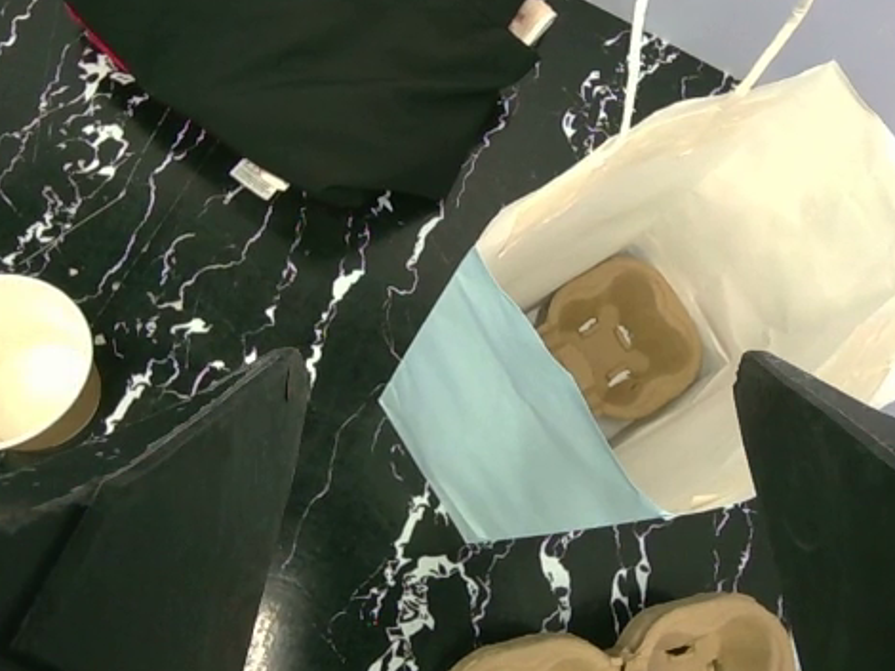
Viewed upside down, would the brown cup carrier at 707,656 look lower in the photo than the takeout coffee cup at 0,342?
Answer: No
Going sideways from the left border of the picture to the brown cup carrier at 707,656, would the path cross the takeout coffee cup at 0,342's horizontal position?
Answer: Yes
Is the takeout coffee cup at 0,342 the wrong answer to 'which is more to the left in this image, the takeout coffee cup at 0,342 or the brown cup carrier at 707,656?'
Answer: No
Measuring distance in pixels from the image's bottom edge, which of the takeout coffee cup at 0,342 or the brown cup carrier at 707,656 is closer?
Answer: The brown cup carrier
